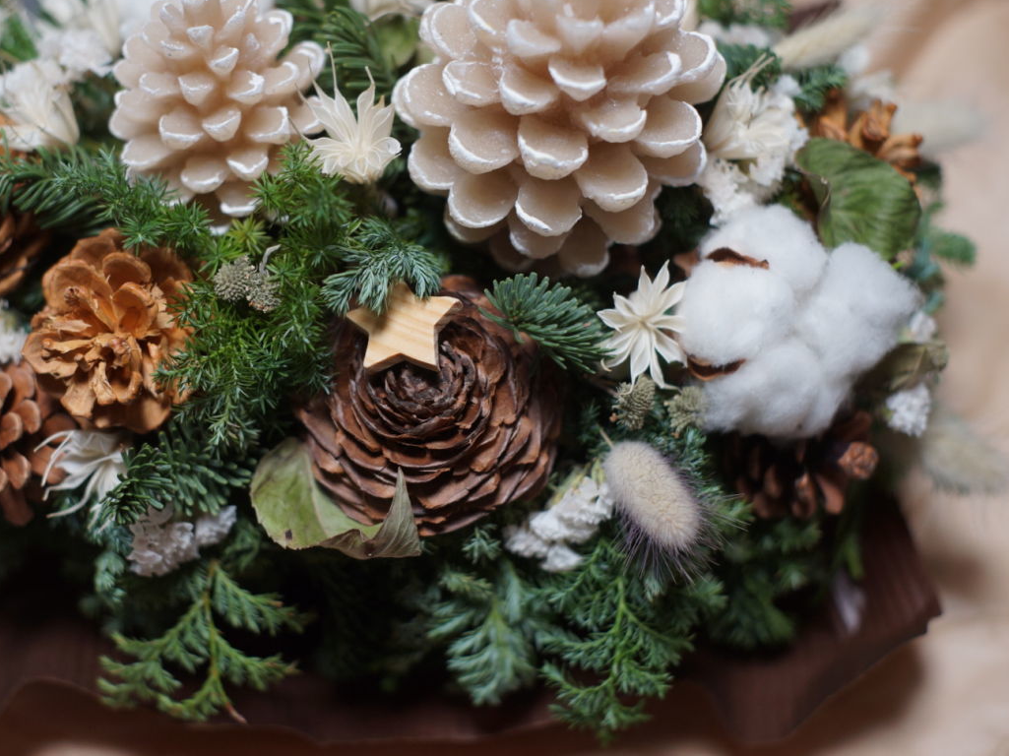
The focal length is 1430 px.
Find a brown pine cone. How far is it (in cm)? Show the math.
Pixel: (437, 422)
Endpoints: (314, 458), (556, 392)
Size in the image = √((556 - 314)² + (458 - 392)²) = 251 px
Real size ≈ 5.9 cm
Distance = focal length × real size / size in the image = 1430 × 5.9 / 251 = 33.6 cm
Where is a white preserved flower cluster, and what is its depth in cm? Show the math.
Pixel: (788, 322)
Endpoints: (705, 425), (853, 243)
Size in the image = √((853 - 705)² + (425 - 243)²) = 235 px
Real size ≈ 5.7 cm
Distance = focal length × real size / size in the image = 1430 × 5.7 / 235 = 34.7 cm
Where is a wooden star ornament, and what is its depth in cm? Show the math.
Pixel: (405, 329)
Endpoints: (365, 345), (460, 305)
Size in the image = √((460 - 365)² + (345 - 305)²) = 103 px
Real size ≈ 2.4 cm
Distance = focal length × real size / size in the image = 1430 × 2.4 / 103 = 33.3 cm
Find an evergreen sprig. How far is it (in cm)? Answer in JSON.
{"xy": [17, 187], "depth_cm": 35.0}
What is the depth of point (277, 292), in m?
0.334
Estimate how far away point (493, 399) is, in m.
0.338
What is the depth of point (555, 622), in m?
0.378
